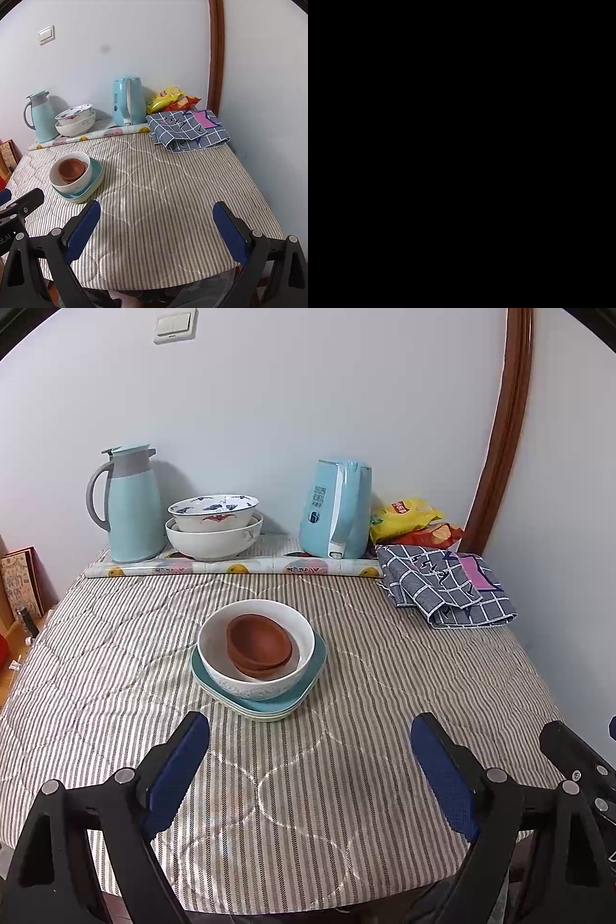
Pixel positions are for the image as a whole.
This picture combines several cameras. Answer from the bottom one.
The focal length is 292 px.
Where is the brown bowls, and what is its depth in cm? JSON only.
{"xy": [258, 640], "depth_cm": 32.0}
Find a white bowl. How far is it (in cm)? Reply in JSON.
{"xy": [220, 661], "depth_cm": 28.9}
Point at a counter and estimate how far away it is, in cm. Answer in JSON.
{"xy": [362, 687], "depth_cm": 36.2}
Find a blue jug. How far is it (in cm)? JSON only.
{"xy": [132, 502], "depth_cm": 43.2}
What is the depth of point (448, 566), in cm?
52.0
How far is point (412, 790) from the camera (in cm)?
26.4
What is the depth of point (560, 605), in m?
0.456
